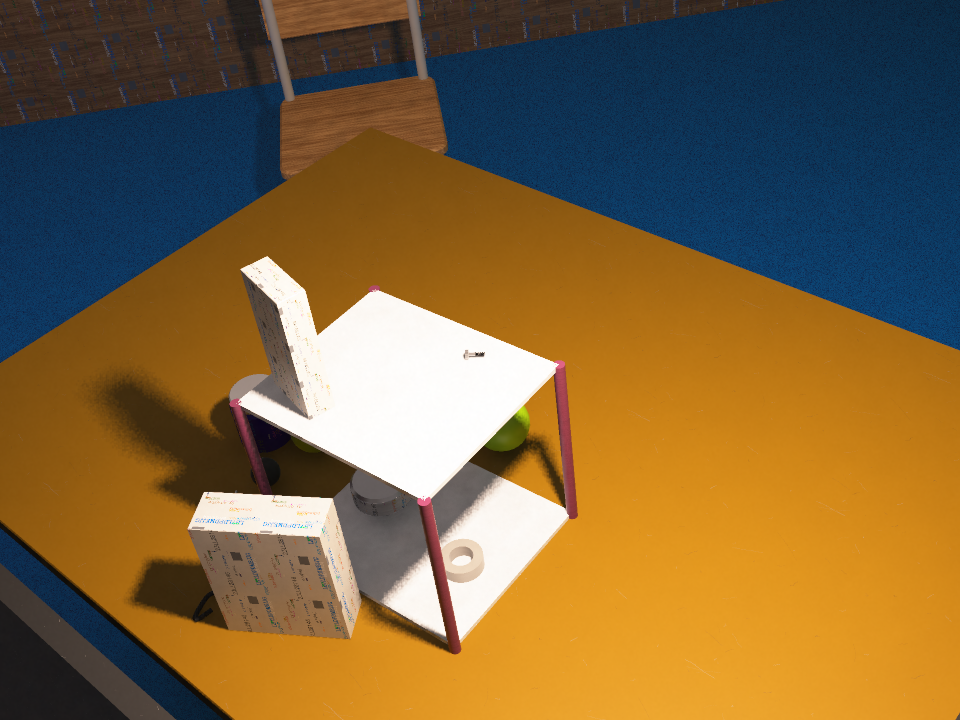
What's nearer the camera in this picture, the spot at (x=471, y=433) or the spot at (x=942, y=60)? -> The nearer one is the spot at (x=471, y=433).
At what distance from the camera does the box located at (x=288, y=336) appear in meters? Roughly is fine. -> That's 1.3 meters.
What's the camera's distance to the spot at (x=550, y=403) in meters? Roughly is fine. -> Approximately 1.8 meters.
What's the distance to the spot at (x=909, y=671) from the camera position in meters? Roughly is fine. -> About 1.4 meters.
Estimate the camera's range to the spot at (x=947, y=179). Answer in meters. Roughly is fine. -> Roughly 3.5 meters from the viewpoint.
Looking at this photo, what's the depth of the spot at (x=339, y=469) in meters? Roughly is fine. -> Looks like 1.7 meters.
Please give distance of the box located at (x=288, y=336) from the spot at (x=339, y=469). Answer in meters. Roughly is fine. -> Around 0.4 meters.
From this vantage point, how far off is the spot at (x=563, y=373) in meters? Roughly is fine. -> Close to 1.4 meters.
